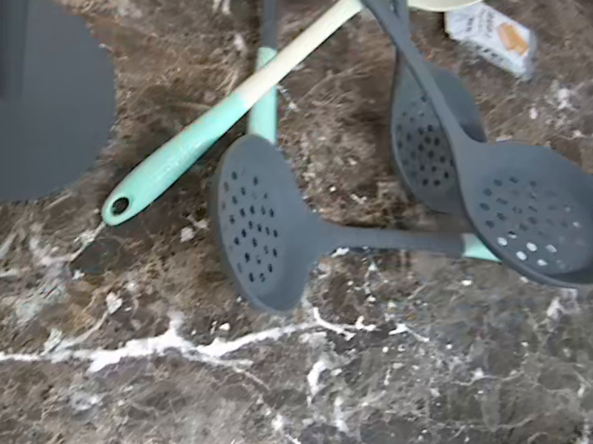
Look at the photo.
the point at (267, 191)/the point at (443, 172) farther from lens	The point at (443, 172)
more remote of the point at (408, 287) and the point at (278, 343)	The point at (408, 287)
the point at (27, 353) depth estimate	0.31 metres
